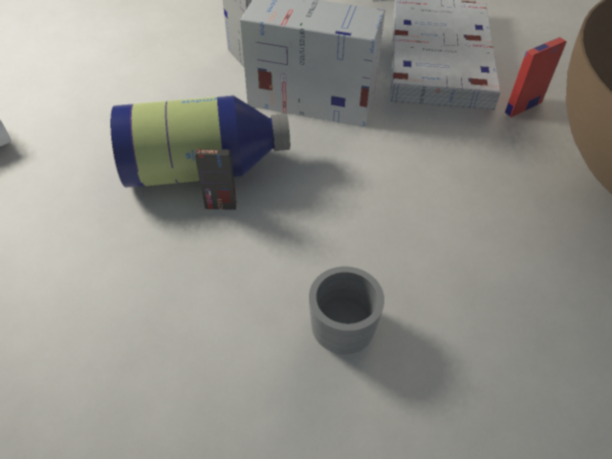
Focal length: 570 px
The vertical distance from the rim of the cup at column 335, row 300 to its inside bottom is 0.033 metres.
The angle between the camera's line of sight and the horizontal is 51°.
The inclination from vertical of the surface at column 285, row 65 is 0°.
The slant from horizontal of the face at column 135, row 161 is 69°.
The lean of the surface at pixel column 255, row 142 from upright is 20°.
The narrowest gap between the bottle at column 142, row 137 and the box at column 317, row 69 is 0.047 metres.
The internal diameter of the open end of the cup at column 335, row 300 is 0.040 metres.
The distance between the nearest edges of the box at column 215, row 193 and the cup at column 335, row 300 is 0.110 metres.
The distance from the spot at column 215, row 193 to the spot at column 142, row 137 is 0.069 metres.
